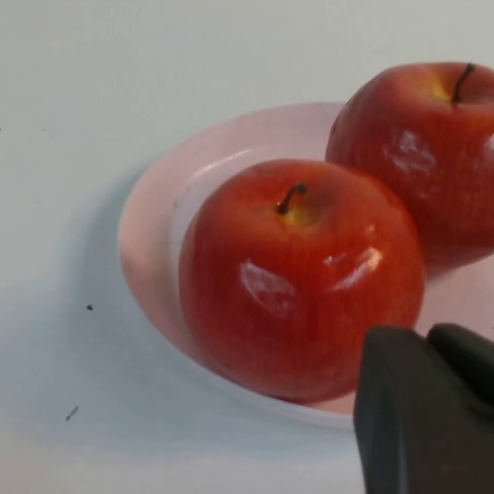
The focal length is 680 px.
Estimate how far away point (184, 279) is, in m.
0.23
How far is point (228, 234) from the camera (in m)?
0.21
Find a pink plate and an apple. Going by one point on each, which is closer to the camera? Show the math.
Pink plate: at (475, 296), depth ≈ 27.4 cm
Apple: at (301, 250), depth ≈ 20.1 cm
Compare the depths: 20.1 < 27.4
Answer: apple
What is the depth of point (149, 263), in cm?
29.6
